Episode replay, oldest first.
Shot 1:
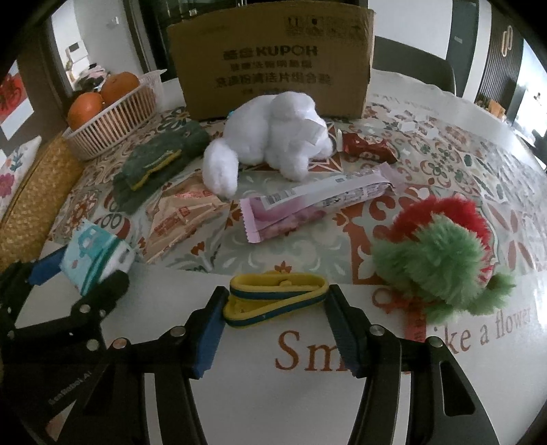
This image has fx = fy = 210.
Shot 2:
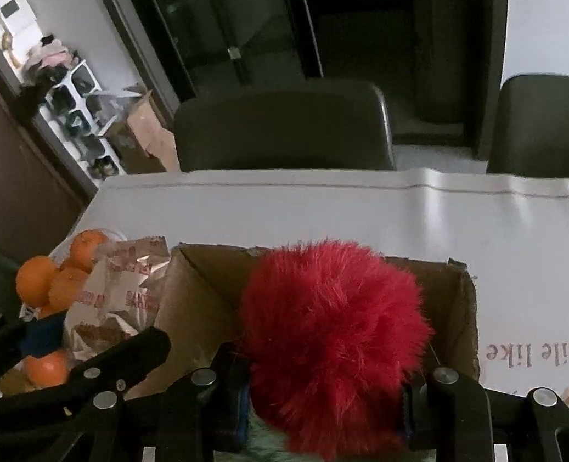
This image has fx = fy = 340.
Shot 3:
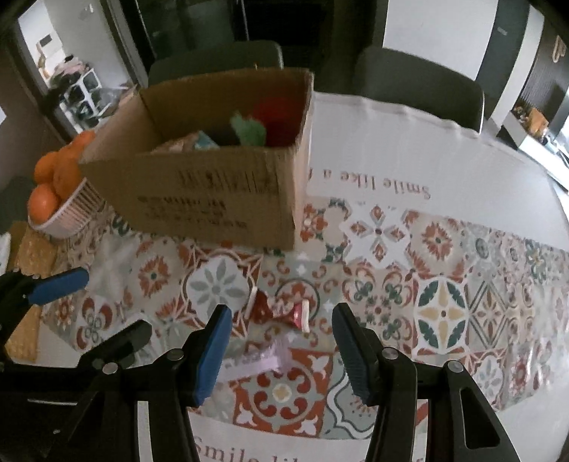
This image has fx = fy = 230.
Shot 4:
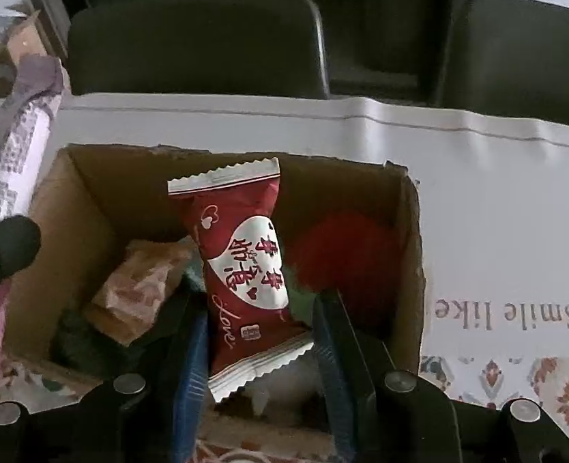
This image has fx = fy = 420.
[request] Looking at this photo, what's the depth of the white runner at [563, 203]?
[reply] 37.8 centimeters
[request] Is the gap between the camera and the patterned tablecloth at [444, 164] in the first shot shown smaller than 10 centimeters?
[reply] no
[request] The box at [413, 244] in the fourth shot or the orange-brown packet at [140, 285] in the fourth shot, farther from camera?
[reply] the orange-brown packet
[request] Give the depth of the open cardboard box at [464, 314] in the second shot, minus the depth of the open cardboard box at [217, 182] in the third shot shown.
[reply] 2.5 centimeters
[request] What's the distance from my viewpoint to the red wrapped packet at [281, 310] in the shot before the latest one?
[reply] 22.1 centimeters
